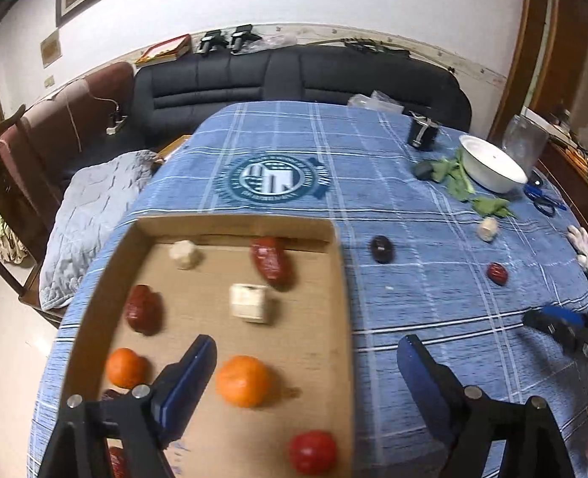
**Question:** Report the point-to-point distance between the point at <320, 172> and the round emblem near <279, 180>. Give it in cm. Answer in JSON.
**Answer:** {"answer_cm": 5.9}

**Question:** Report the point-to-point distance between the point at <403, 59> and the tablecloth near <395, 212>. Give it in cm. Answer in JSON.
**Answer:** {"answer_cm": 117.9}

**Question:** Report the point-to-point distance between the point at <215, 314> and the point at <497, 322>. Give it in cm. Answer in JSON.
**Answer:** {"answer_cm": 27.2}

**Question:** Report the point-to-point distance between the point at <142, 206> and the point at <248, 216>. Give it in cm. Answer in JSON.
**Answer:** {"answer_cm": 16.1}

